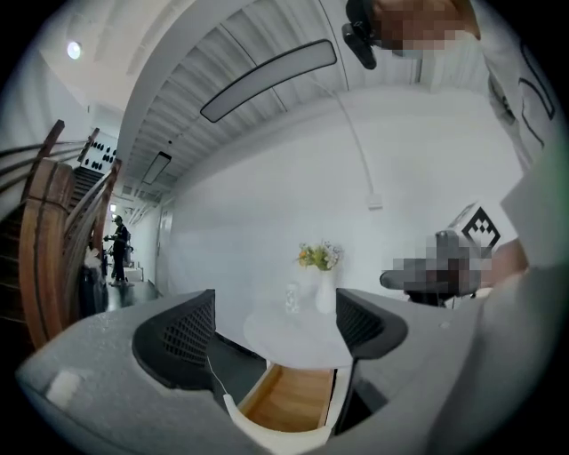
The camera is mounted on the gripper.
[INFO] the spot at pixel (x=240, y=313) camera depth: 3.5 ft
[INFO] distance from the spot at pixel (x=241, y=284) to the spot at pixel (x=169, y=217): 8.0 ft
[INFO] the spot at pixel (x=400, y=296) depth (from camera): 1.9 ft
